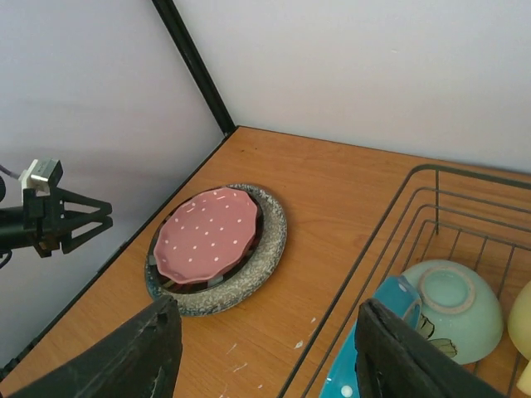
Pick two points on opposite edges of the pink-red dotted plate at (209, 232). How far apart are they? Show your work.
Physical span ≈ 19.3 cm
Edges: (171, 279), (243, 192)
Span in the image = sqrt((243 - 171)^2 + (279 - 192)^2) = 113 px
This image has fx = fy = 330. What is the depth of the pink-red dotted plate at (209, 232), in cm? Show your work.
Distance = focal length * physical span / span in the image = 330 * 19.3 / 113 = 56.4 cm
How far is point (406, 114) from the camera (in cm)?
53.1
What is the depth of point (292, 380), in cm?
40.3
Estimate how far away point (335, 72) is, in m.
0.56
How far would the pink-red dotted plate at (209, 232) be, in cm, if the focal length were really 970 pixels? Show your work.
Distance = focal length * physical span / span in the image = 970 * 19.3 / 113 = 165.7 cm
